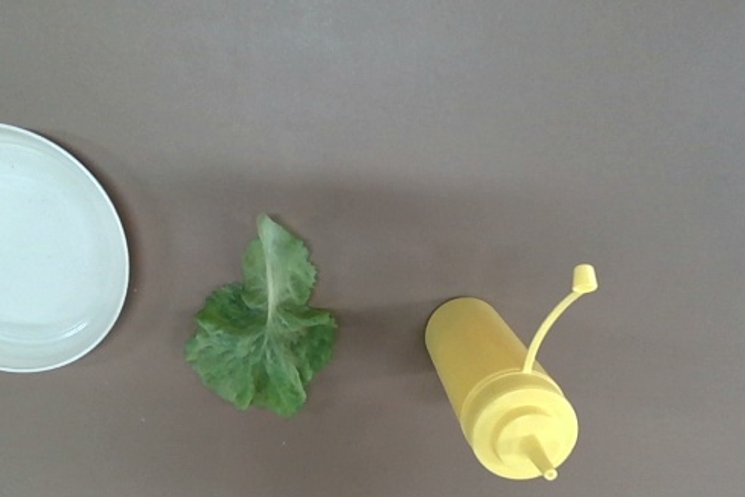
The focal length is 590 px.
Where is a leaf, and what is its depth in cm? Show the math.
Position in the image: (261, 331)
Endpoints: (224, 398), (311, 264)
Size in pixels = √((311 − 224)² + (398 − 264)²) = 160 px
True size ≈ 13.9 cm
Distance from the camera = focal length × true size ÷ size in pixels = 590 × 13.9 ÷ 160 = 51.3 cm
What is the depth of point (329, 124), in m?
0.44
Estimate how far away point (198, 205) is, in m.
0.46
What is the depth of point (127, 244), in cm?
47.4
